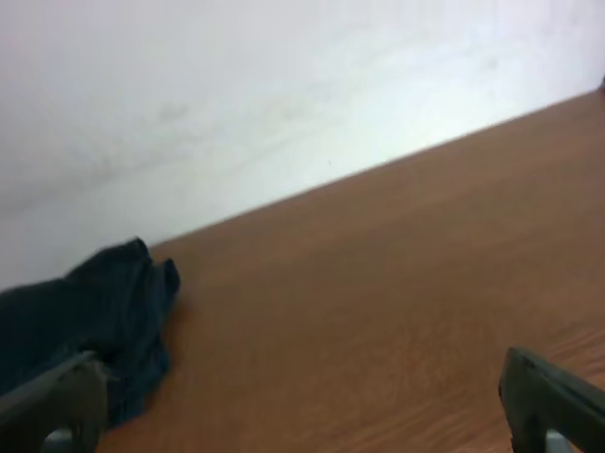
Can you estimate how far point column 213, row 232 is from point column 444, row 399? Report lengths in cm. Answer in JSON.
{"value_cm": 39.6}

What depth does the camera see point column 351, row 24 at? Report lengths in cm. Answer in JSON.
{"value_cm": 52.4}

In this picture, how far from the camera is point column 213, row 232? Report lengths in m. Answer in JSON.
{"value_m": 0.592}

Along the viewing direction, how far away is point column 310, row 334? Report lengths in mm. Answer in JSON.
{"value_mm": 379}

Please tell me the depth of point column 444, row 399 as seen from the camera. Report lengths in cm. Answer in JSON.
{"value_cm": 29.2}

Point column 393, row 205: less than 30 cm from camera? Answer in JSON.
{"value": false}

